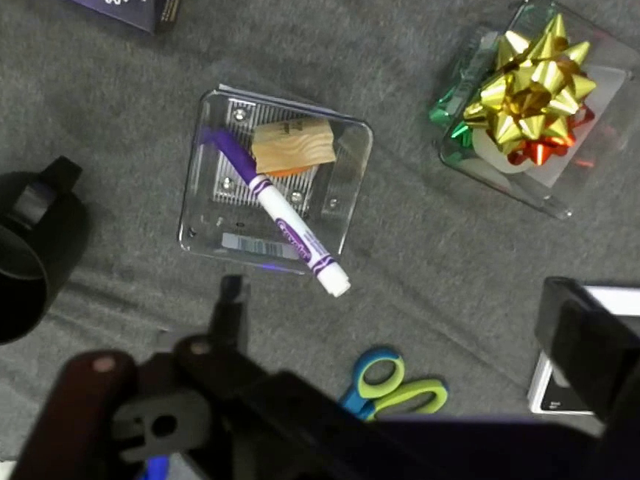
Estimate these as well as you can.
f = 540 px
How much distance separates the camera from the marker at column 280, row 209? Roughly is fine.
14 inches
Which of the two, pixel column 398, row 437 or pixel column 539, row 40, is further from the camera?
pixel column 539, row 40
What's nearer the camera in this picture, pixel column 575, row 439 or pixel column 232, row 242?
pixel column 575, row 439
